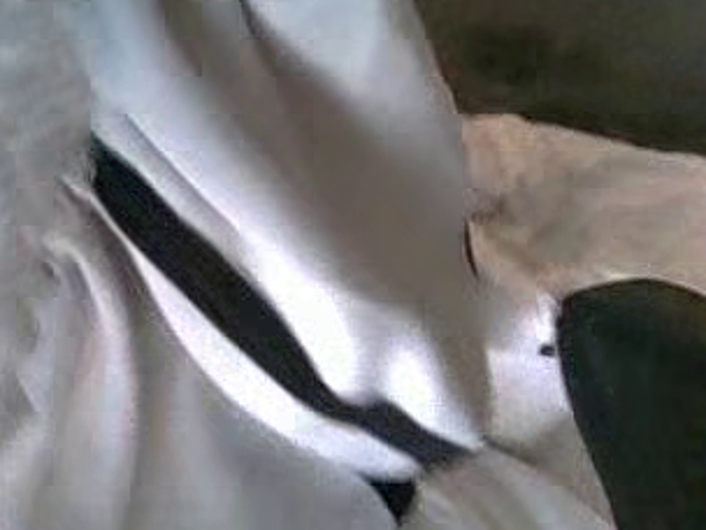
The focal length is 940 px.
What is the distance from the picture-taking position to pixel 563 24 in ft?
1.648

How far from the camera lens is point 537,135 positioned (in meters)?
0.422

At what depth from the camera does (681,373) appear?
84 millimetres

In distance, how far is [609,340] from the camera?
3.79 inches

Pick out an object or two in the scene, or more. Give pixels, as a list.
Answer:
- hanging cloth (191, 252)

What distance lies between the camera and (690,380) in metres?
0.083

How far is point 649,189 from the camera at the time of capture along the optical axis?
38.0cm

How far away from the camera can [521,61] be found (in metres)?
0.498

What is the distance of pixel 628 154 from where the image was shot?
0.398 meters
